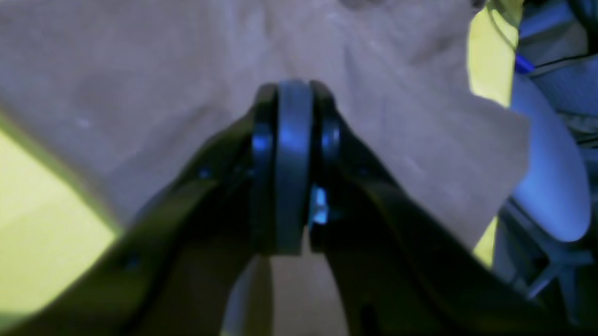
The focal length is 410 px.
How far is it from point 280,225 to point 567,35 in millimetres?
1304

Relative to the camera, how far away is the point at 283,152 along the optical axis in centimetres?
9.3

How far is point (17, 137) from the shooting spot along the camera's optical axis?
0.387 ft

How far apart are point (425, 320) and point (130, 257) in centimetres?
4.5

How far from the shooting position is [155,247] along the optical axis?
0.07 m

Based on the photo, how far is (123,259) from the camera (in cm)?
6.3

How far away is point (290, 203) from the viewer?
99 mm

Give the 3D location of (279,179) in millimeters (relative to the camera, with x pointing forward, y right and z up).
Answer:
(95, -5, -3)

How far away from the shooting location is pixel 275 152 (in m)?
0.09

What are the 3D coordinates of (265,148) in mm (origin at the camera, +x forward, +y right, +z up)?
(94, -8, 5)

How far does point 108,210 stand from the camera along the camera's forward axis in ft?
0.42

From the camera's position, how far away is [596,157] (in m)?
1.37

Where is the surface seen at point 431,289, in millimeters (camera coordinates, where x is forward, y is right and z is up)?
(60, 19, -17)

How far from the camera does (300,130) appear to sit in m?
0.09
